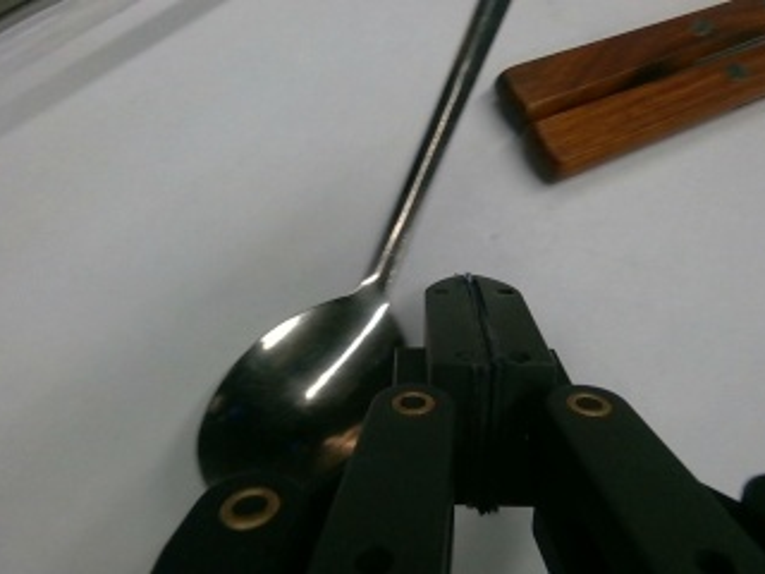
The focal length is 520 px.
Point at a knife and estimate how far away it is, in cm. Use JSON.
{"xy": [603, 127], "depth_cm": 12.9}
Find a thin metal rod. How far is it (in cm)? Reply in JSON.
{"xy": [421, 166], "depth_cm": 13.4}
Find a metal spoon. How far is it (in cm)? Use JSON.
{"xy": [288, 407], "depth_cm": 8.7}
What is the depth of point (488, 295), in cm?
9.5
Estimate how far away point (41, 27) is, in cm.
14.4
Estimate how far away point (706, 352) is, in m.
0.119
